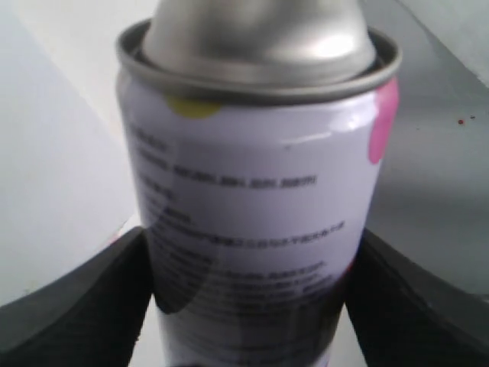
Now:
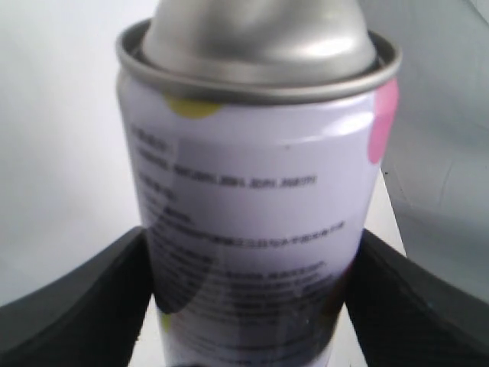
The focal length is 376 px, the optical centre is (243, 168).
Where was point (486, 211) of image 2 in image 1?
[424, 172]
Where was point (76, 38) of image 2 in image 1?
out of view
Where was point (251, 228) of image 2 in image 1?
moved
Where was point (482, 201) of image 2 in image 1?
[419, 163]
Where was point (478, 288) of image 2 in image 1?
[432, 246]
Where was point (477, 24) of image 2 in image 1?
out of view
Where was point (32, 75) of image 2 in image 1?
out of view
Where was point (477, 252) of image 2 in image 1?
[424, 212]
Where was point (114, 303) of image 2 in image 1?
on the gripper
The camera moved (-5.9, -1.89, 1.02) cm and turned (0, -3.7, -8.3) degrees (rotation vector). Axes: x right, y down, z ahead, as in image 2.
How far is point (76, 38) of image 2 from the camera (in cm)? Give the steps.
Match in image 1: out of view, so can't triangulate
Estimated depth: about 19.2 cm
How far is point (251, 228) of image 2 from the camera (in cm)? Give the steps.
Match in image 1: it moved, so can't triangulate
Estimated depth: about 7.6 cm
